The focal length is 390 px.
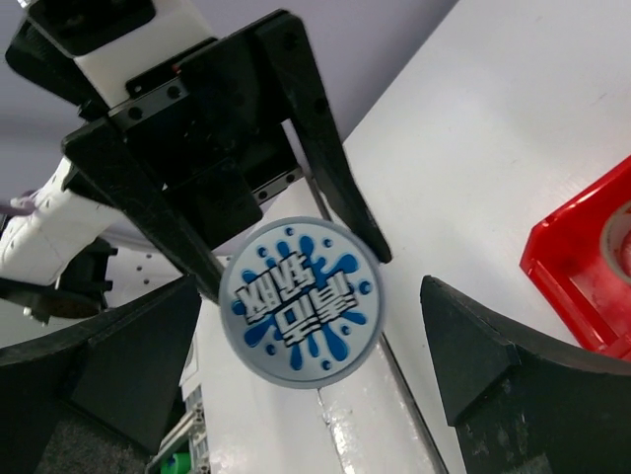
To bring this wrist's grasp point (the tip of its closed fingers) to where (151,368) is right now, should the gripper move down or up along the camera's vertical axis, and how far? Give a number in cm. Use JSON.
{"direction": "down", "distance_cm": 1.9}

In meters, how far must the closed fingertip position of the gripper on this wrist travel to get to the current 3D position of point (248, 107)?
0.10

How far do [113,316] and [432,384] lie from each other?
44.4 cm

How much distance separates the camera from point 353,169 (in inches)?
27.25

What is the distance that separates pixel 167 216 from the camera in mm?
177

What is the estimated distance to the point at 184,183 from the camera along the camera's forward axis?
0.20 m

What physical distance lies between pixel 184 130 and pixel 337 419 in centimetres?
49.5

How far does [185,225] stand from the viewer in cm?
18.2

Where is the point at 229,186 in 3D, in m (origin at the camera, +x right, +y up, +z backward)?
(-0.053, 0.027, -0.216)

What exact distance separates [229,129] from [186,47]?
1.63 inches

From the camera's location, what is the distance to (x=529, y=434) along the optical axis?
70mm

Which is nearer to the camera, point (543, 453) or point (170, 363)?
point (543, 453)

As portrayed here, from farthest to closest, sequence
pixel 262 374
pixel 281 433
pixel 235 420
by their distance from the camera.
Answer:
1. pixel 235 420
2. pixel 281 433
3. pixel 262 374

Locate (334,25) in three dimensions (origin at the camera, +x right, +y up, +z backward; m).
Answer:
(0.017, 0.341, -0.628)

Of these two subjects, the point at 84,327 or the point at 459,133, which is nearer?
the point at 84,327

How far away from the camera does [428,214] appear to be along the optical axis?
54.1cm

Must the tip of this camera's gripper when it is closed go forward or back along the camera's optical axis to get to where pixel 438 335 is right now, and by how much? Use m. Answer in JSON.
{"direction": "back", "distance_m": 0.023}

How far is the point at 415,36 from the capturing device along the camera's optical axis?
0.68 m

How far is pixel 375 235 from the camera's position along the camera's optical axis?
0.19 meters

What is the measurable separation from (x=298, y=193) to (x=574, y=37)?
51.1cm

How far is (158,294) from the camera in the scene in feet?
0.39

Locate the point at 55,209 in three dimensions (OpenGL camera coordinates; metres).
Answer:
(-0.229, 0.021, -0.326)

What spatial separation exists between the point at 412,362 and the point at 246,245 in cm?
40.6

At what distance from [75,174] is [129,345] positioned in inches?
9.77

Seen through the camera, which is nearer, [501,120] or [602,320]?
[602,320]

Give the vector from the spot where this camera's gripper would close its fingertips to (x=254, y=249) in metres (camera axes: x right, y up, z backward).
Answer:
(-0.021, 0.013, -0.002)

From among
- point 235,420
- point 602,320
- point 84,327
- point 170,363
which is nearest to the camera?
point 84,327
